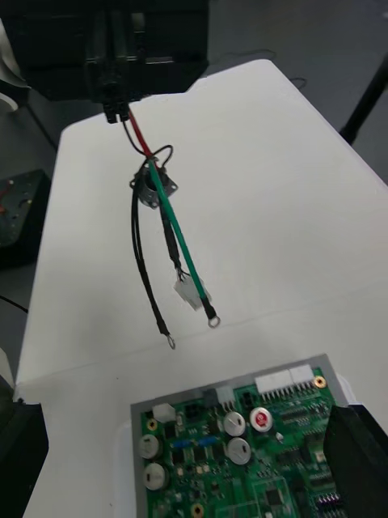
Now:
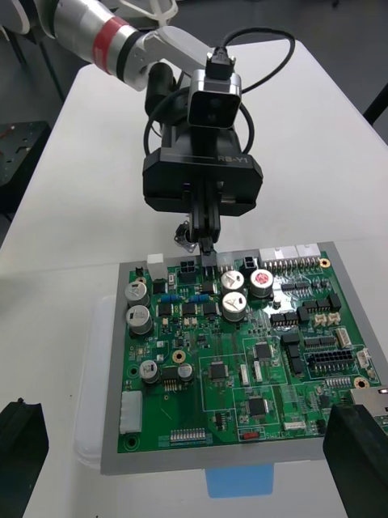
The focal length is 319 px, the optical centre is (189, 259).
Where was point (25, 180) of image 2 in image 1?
[32, 232]
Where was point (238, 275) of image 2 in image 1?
[238, 418]
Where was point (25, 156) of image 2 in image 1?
[28, 210]
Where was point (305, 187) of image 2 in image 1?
[298, 236]
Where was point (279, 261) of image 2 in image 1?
[275, 391]
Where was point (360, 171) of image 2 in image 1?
[351, 208]
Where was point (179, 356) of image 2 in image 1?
[197, 510]
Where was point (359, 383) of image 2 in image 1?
out of view
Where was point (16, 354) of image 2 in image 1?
[55, 466]
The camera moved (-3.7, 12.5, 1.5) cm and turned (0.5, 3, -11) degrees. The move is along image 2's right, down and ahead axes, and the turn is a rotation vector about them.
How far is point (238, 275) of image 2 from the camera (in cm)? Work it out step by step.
Same point in image 1: (238, 418)
Lens distortion: small
Without the rotation = (238, 418) rotated by (-0.5, -3, 11) degrees = (190, 426)
Disparity in y = 426 - 275 = 151 px
Pixels from centre = 426 - 259 = 167 px
Depth = (focal length * move down - pixels from centre * move ahead) / disparity = (319 * 12.5 - 167 * 1.5) / 151 = (3987.5 - 250.5) / 151 = 3737 / 151 = 24.7 cm
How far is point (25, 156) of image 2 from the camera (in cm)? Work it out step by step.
Same point in image 1: (28, 210)
Lens distortion: small
Without the rotation = (28, 210) rotated by (-0.5, -3, 11) degrees = (19, 179)
Disparity in y = 179 - 156 = 23 px
Pixels from centre = 179 - 259 = -80 px
Depth = (focal length * move down - pixels from centre * move ahead) / disparity = (319 * 12.5 - (-80) * 1.5) / 23 = (3987.5 - (-120)) / 23 = 4107.5 / 23 = 178.6 cm
